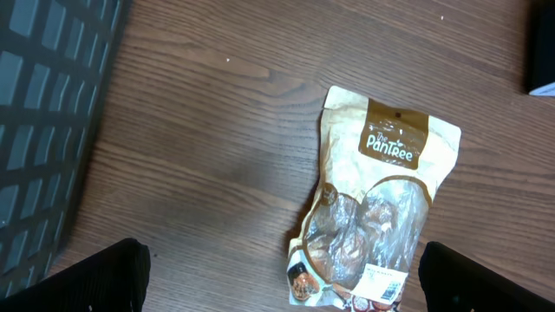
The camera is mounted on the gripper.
### How much up or down, in tool terms, separates the jaws' aim from the grey lattice basket at (61,34), in inches? Digits only. Use signs: + is down.
-2.5

### How far is the snack bag at (390,146) from the end of the gripper fingers, in inches? Digits only.
9.0

### Is it a move to the right to line the TCP up with the grey lattice basket at (61,34)? Reply YES or NO.
NO.

### Along the direction of approach, how far does the grey lattice basket at (61,34) lie ahead of the tips, in inches? Digits only.
4.6

